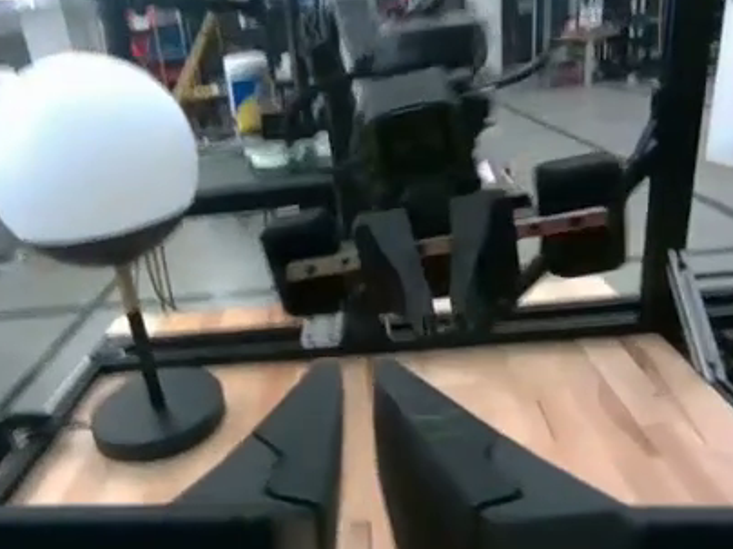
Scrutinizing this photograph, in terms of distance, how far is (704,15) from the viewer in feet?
2.005

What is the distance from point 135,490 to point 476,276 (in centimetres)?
44.2

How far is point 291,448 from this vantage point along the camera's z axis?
0.227 feet

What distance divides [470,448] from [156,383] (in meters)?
0.634

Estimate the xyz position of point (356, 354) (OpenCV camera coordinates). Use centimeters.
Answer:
(-1.5, 10.3, 76.1)

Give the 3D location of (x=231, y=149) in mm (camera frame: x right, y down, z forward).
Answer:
(-304, -279, 1291)

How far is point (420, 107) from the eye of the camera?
30.2 cm

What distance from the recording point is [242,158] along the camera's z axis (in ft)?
4.027

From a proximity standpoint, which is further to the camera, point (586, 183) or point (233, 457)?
point (586, 183)

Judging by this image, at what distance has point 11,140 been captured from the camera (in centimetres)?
48.4

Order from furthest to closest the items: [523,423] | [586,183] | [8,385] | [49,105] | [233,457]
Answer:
1. [8,385]
2. [523,423]
3. [49,105]
4. [586,183]
5. [233,457]

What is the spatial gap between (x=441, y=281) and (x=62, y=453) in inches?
19.88

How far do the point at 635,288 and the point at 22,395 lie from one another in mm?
2340

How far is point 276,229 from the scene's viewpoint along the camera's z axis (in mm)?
320

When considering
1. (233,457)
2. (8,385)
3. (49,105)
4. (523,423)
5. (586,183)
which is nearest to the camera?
(233,457)

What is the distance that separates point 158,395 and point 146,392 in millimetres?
35

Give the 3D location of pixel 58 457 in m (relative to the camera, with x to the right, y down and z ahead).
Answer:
(-0.336, 0.200, 0.604)

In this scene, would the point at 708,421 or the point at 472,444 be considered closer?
the point at 472,444

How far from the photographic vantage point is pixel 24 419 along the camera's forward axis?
63.2 centimetres

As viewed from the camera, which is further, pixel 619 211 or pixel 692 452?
pixel 692 452

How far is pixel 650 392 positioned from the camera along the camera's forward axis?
25.31 inches

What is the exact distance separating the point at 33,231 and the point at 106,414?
0.800 feet

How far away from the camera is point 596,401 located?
0.636m
